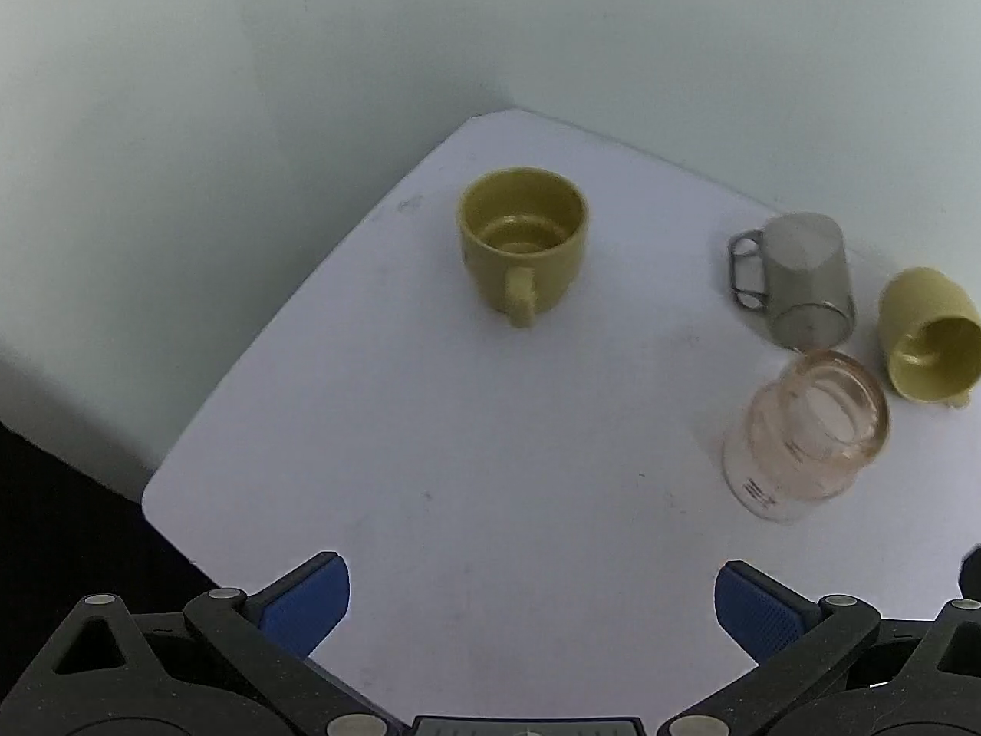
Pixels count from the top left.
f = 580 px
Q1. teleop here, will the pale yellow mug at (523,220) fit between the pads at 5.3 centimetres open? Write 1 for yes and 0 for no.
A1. 0

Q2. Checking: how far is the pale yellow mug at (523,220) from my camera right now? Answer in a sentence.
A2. The pale yellow mug at (523,220) has a depth from the camera of 41.5 centimetres.

